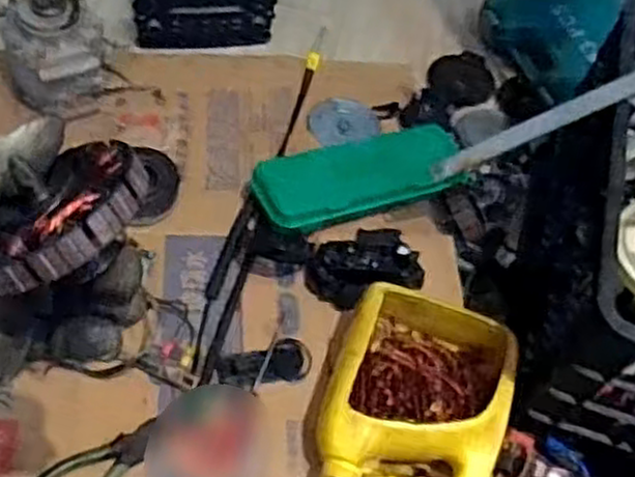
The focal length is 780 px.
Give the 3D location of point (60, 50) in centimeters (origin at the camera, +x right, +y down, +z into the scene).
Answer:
(-33.7, -24.7, 99.2)

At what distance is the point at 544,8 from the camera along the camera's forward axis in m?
1.239

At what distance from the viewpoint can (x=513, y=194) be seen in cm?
110.4

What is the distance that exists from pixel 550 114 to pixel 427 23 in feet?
1.574

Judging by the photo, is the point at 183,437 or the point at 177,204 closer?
the point at 183,437

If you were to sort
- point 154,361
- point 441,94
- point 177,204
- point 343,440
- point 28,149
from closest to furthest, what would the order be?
point 28,149
point 343,440
point 154,361
point 177,204
point 441,94

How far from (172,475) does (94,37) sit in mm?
589

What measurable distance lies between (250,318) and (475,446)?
288mm

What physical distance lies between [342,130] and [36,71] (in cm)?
43.4

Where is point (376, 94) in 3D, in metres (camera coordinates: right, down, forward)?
(0.084, -0.212, 1.171)

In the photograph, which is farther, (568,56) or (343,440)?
(568,56)

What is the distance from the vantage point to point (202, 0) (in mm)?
1150

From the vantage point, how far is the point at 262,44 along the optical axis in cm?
122.3

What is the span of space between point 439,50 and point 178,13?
41.1 centimetres

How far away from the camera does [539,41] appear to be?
4.003 feet

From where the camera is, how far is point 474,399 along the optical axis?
0.878m

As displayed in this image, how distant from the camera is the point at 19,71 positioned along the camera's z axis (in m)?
1.014

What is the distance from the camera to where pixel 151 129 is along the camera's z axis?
109.4 centimetres

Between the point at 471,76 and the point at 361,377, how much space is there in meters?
0.575

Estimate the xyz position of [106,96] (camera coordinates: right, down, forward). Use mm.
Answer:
(-308, -206, 1107)

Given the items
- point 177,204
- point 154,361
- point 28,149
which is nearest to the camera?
point 28,149

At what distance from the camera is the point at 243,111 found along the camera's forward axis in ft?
3.664

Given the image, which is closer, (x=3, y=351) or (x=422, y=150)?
(x=3, y=351)
